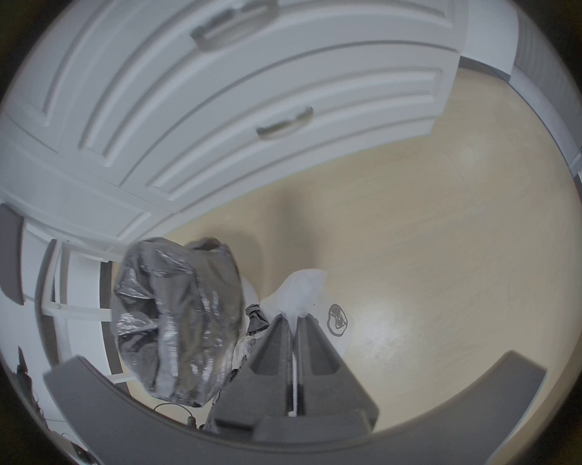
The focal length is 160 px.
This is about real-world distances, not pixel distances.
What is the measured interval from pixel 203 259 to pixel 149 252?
0.068 m

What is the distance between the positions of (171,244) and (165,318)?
3.46 inches

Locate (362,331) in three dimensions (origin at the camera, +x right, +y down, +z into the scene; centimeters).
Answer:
(14.4, 19.7, 26.6)

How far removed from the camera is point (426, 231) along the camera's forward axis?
0.276 meters

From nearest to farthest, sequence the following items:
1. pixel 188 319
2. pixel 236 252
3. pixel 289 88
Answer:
1. pixel 188 319
2. pixel 289 88
3. pixel 236 252

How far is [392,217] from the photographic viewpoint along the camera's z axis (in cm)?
30.8

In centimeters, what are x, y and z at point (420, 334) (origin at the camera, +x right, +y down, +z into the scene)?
(26.3, 20.6, 22.5)

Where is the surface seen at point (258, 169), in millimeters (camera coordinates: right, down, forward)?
(-79, -153, 359)

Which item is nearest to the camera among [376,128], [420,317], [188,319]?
[188,319]

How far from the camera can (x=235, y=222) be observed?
0.426 meters

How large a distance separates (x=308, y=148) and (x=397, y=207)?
0.242 metres

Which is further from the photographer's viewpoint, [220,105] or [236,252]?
[236,252]

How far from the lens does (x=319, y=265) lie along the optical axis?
1.084ft

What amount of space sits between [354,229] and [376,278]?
0.370 ft

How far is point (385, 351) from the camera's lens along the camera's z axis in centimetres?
23.8

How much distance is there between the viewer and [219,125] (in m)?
0.224

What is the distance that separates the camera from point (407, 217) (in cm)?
29.6

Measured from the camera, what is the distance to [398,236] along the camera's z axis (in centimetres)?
29.4

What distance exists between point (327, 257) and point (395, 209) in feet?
0.611

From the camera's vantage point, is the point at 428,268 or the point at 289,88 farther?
the point at 428,268

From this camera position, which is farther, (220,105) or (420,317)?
(420,317)

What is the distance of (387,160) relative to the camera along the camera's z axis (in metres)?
0.342

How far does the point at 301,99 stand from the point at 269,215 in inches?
10.52
